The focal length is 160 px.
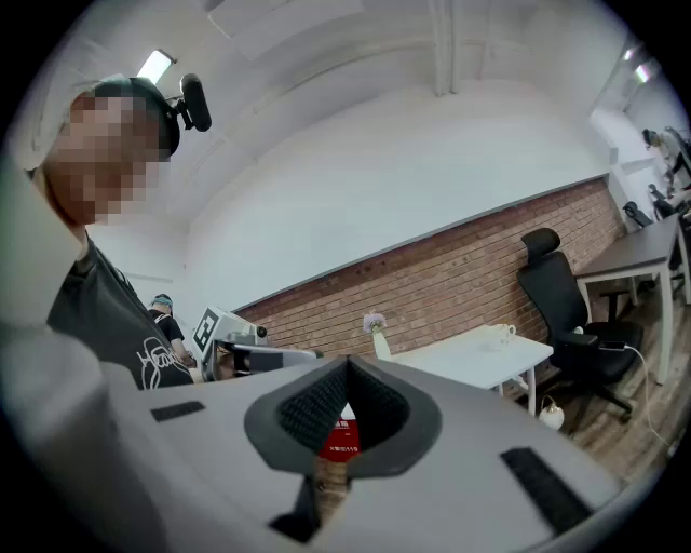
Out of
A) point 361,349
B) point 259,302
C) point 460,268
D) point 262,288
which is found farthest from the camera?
point 259,302

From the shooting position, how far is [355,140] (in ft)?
4.058

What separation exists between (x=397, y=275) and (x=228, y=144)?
240.0 cm

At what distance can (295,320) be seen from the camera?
1333mm

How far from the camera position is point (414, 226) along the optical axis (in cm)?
98.2

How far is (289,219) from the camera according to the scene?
1.321m

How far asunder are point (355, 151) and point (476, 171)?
978 mm

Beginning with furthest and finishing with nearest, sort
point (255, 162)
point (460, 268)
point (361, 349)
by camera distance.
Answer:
point (255, 162) > point (361, 349) > point (460, 268)

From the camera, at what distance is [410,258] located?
3.603 ft

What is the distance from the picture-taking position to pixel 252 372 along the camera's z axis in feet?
0.472

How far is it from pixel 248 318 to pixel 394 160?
1986 millimetres

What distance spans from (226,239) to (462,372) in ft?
7.577

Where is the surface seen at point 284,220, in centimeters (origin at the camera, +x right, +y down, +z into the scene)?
(-55.4, -47.6, 134.2)

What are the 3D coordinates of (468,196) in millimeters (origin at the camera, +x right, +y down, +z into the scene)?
(803, -527, 881)

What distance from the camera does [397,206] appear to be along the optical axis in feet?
3.389

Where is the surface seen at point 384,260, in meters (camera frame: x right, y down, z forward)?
(0.269, -0.102, 1.157)

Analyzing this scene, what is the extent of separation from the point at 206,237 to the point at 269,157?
1368 millimetres

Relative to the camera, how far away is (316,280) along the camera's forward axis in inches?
51.81

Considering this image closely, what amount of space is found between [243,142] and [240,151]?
13.9cm

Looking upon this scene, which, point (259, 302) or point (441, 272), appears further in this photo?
point (259, 302)

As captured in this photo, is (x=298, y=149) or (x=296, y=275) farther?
(x=298, y=149)

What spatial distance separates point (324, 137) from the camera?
54.02 inches

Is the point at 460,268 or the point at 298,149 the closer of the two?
the point at 460,268
